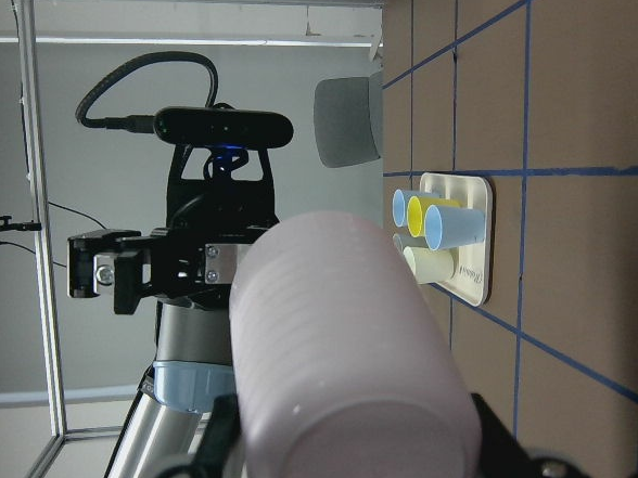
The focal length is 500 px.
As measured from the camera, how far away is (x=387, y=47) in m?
1.352

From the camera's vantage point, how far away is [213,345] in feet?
1.399

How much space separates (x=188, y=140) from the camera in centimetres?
31.6

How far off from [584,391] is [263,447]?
61.6cm

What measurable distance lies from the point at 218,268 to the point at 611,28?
525mm

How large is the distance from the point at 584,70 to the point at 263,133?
0.455 metres

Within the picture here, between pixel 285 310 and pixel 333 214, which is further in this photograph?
pixel 333 214

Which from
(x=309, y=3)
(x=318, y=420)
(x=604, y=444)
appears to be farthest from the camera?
(x=309, y=3)

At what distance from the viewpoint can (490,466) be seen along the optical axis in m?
0.122

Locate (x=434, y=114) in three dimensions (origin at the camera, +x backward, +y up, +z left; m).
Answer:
(-1.046, 0.260, -0.241)

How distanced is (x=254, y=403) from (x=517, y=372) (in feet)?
2.423

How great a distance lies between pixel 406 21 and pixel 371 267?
1.195m

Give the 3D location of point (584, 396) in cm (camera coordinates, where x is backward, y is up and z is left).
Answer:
(-61.2, -19.1, -32.2)

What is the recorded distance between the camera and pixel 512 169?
753 mm

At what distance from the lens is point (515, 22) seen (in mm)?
726

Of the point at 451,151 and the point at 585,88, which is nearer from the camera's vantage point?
the point at 585,88

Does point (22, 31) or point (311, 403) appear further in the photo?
point (22, 31)

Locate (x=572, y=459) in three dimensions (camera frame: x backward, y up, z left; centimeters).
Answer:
(-63.8, -28.0, -32.1)

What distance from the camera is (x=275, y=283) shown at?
135 mm

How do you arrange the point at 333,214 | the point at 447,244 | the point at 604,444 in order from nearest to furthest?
the point at 333,214
the point at 604,444
the point at 447,244

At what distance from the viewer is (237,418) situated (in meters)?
0.140

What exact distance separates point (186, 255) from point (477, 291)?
0.701m

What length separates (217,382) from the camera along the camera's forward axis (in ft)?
1.408
